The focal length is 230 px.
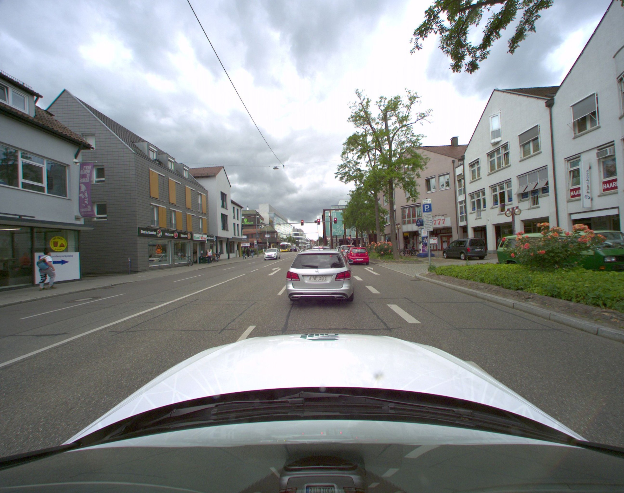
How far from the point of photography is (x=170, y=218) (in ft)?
72.7

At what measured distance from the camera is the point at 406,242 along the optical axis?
4286 cm

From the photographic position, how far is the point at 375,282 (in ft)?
31.9

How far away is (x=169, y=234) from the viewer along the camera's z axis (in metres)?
21.3

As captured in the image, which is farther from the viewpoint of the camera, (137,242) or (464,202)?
(464,202)

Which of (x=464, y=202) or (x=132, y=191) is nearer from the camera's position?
(x=132, y=191)

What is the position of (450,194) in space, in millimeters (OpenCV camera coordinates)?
(18185, -6732, 31681)

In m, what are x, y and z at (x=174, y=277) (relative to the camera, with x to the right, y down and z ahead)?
(-8.63, 1.94, 14.23)

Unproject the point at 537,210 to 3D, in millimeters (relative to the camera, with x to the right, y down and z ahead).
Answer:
(17806, -2776, 18825)

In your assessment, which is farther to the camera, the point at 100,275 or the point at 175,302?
the point at 100,275

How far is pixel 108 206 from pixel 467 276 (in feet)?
76.4

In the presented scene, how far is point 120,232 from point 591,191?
32.6 m

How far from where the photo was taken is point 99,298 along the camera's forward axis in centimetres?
802

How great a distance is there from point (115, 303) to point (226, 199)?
3097cm

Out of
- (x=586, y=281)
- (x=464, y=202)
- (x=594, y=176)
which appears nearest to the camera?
(x=586, y=281)

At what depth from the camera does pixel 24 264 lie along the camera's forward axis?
12.7 m

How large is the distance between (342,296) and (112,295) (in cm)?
855

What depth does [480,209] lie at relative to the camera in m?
27.1

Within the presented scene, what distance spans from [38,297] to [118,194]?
11.5 m

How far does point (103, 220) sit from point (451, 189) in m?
37.5

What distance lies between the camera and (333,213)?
73262 millimetres

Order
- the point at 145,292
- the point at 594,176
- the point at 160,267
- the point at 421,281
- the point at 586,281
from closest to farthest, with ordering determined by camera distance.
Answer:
the point at 586,281 < the point at 145,292 < the point at 421,281 < the point at 594,176 < the point at 160,267

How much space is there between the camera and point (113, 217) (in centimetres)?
1757
